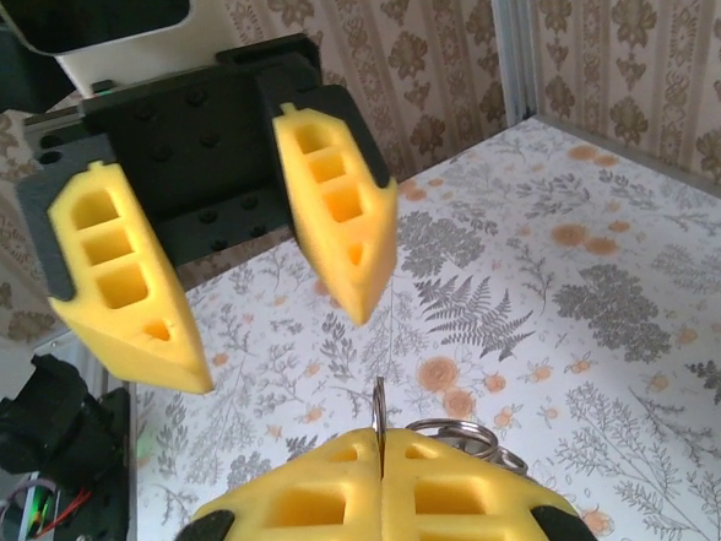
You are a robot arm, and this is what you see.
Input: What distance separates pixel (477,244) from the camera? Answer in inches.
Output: ~23.6 in.
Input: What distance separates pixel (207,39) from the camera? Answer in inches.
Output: ~6.5 in.
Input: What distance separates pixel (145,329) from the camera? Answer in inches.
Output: ~4.5 in.
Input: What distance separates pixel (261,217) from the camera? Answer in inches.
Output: ~7.4 in.
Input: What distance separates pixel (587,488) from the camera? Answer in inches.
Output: ~13.9 in.
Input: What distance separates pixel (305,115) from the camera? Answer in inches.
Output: ~5.7 in.
